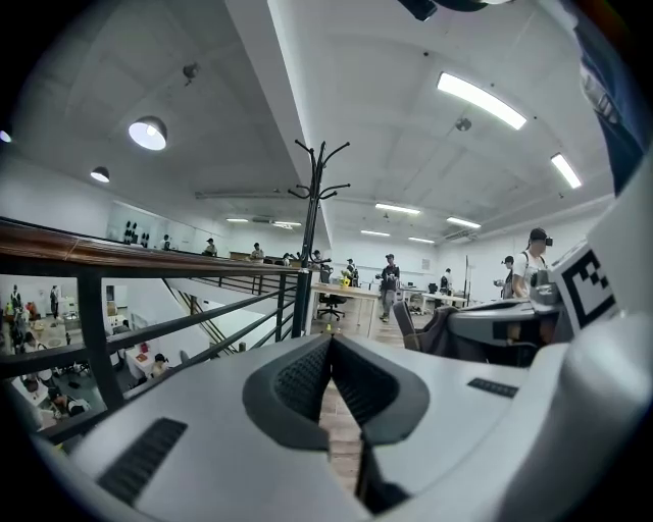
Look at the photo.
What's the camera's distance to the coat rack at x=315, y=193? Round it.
75 centimeters.
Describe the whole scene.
A wide-angle camera looks past a pale gripper with dark, textured jaws into a large white room with lights on the ceiling. On the left, a railing with a wooden top overlooks a lower level with people and tables. Several people stand among desks and chairs on the upper floor.
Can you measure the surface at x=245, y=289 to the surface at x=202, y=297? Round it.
164 centimeters.
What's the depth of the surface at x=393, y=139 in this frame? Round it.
236 centimeters.
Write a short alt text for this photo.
Fisheye view from a gripper in a bright white workspace, with a railing on the left overlooking a lower floor and people in the background.
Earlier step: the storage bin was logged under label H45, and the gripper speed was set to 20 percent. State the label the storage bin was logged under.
The storage bin was logged under label H45.
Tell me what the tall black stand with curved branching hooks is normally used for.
It is normally used for hanging up coats, hats and bags.
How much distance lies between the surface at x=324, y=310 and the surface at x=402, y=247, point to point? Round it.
393 centimeters.
